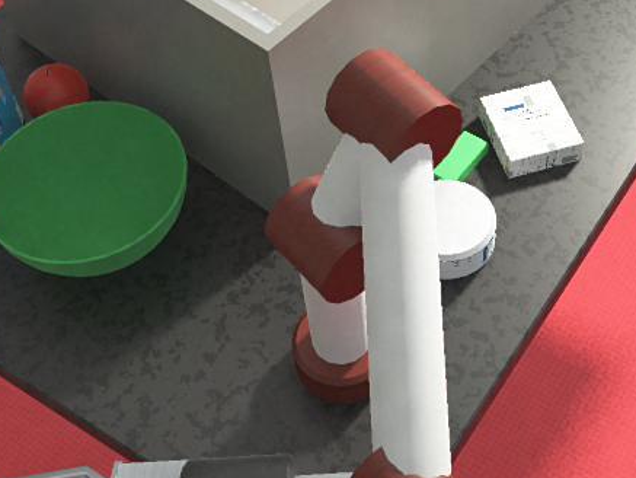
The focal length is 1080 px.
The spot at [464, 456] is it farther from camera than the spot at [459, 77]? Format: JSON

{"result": true}

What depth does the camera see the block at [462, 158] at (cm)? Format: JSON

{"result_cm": 96.4}

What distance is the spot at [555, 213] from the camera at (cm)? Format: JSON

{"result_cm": 93.8}

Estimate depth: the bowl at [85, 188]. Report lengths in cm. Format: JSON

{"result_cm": 99.0}

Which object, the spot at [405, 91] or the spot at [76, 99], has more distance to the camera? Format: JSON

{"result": "spot at [76, 99]"}

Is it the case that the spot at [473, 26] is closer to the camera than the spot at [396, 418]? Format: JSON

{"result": false}

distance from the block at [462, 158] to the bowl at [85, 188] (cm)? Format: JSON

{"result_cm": 34.2}

